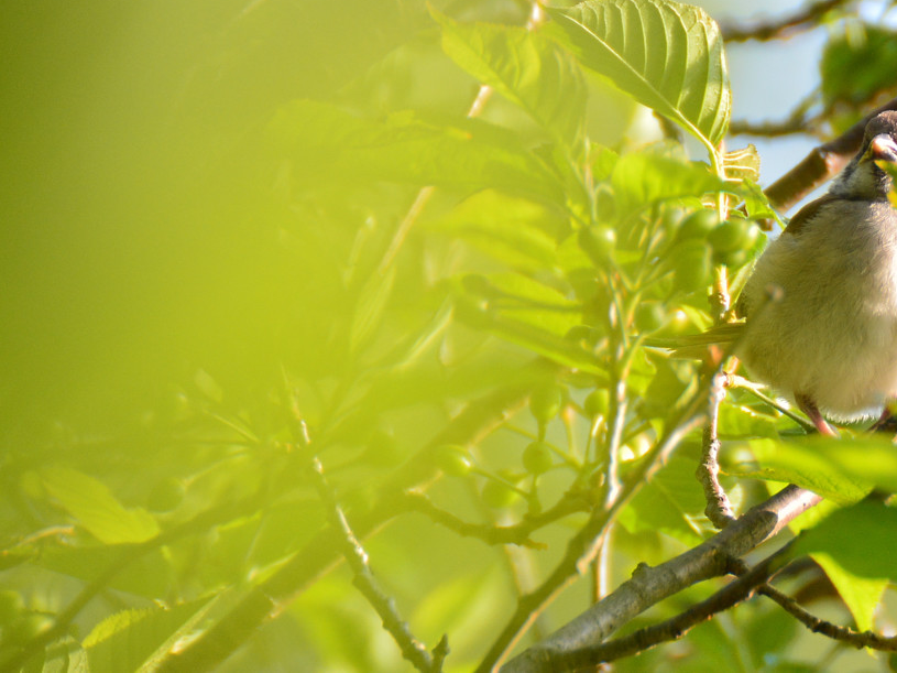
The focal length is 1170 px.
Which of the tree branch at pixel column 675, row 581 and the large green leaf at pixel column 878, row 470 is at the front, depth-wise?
The large green leaf
